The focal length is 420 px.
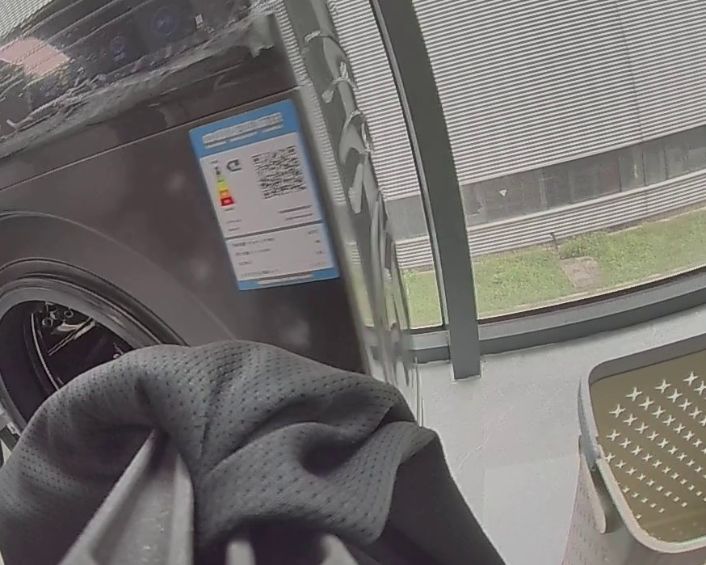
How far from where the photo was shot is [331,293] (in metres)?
0.266

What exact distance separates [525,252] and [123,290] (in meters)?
0.986

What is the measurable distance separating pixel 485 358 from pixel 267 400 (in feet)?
3.613

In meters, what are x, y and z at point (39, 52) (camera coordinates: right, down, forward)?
(-0.210, -0.158, 0.205)

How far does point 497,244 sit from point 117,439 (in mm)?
1072

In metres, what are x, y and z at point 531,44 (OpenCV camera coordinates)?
(0.431, -0.493, 0.858)

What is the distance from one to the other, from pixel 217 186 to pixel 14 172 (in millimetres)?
185

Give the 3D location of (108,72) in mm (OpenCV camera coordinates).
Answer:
(-143, -127, 203)

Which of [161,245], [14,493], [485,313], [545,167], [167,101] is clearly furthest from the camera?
[485,313]

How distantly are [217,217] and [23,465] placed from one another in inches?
7.55

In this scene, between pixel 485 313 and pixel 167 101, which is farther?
pixel 485 313

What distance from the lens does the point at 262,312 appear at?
0.914 feet

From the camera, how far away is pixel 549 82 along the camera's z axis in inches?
35.16

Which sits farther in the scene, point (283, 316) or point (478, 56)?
point (478, 56)

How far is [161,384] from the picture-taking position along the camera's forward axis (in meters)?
0.076

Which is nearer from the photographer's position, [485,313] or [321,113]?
[321,113]

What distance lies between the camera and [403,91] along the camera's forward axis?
80.2cm

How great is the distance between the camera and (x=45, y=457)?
0.269ft

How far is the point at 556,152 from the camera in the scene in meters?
0.962

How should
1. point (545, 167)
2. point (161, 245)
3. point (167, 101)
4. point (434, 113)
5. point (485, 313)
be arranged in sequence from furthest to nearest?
point (485, 313) → point (545, 167) → point (434, 113) → point (161, 245) → point (167, 101)

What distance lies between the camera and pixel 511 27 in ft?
2.768

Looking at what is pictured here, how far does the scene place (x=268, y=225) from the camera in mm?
249

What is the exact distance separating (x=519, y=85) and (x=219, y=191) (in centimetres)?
88.8
